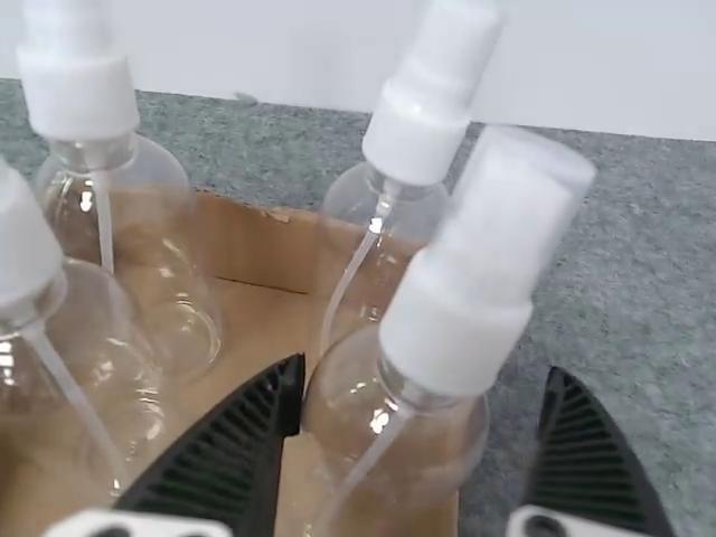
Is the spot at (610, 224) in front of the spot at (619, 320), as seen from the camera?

Nope.

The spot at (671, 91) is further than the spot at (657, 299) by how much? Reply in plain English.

It's 0.103 m deeper.

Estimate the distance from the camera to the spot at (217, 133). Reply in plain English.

Estimated at 0.402 m.

